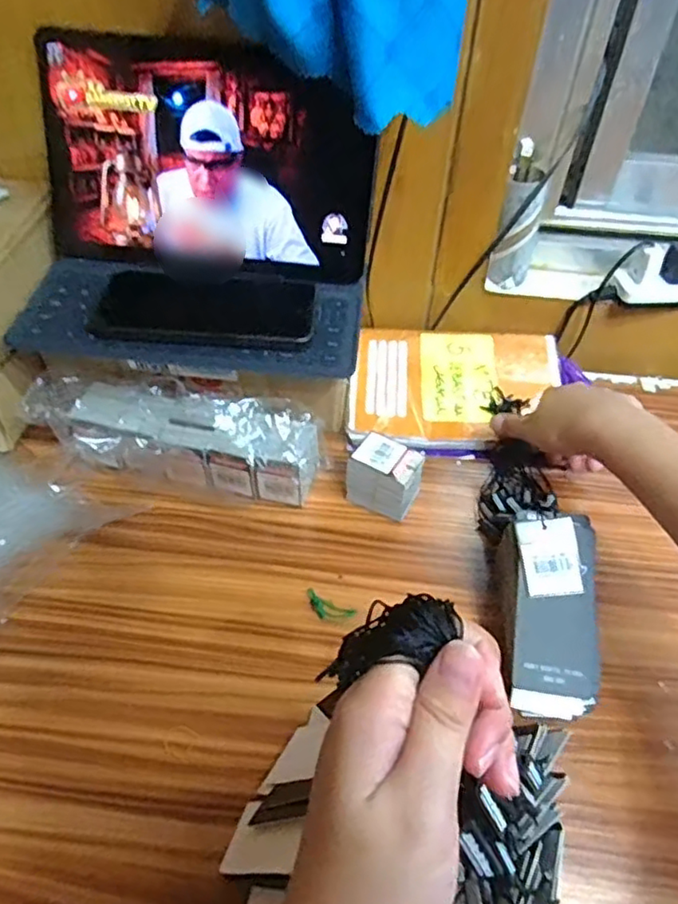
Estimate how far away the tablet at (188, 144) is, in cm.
51.7
